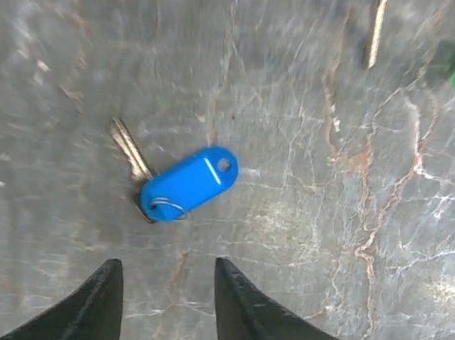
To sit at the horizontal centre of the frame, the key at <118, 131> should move right.
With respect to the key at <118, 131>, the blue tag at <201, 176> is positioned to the right in the frame.
